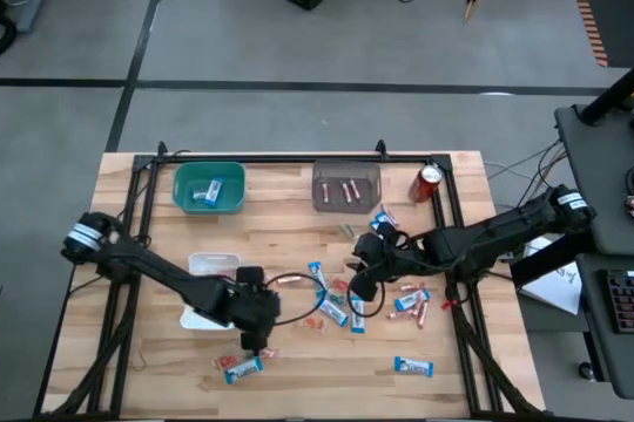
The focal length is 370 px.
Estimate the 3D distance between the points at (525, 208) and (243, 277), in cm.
59.5
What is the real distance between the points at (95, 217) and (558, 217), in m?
0.83
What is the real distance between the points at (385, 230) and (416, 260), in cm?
14.9
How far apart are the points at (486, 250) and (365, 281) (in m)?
0.31
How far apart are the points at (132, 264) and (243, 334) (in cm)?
32.8
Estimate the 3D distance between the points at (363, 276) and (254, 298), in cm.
24.4
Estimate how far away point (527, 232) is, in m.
0.78
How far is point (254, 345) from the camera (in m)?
0.84
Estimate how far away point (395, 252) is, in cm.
70.5
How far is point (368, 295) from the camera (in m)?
0.81
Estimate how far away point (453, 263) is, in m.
0.70
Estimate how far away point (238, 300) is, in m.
0.75
